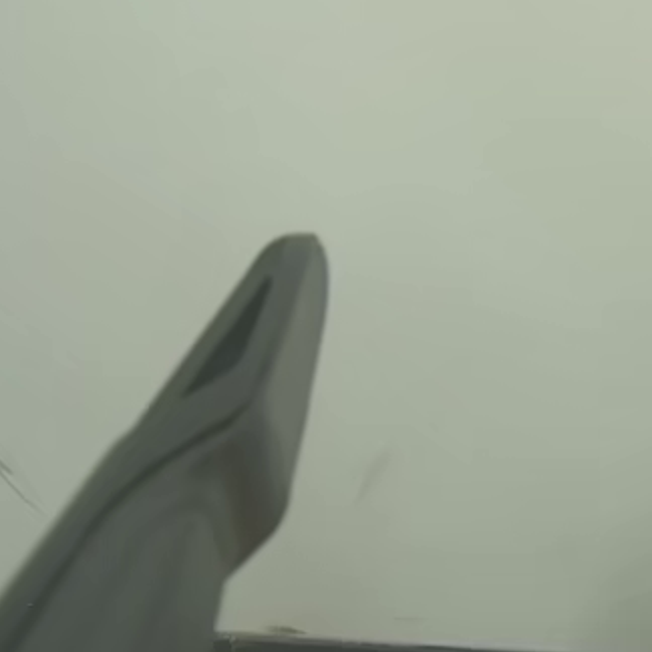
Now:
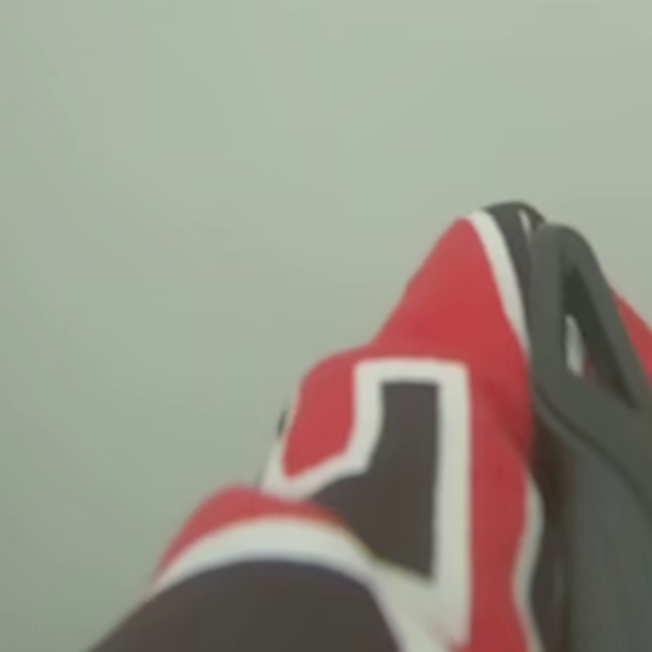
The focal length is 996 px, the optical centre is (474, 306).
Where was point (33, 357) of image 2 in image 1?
out of view
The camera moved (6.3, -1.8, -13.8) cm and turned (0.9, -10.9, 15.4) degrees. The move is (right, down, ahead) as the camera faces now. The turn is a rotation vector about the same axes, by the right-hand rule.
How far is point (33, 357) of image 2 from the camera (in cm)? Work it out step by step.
Match in image 1: out of view, so can't triangulate
Depth ≈ 89.2 cm
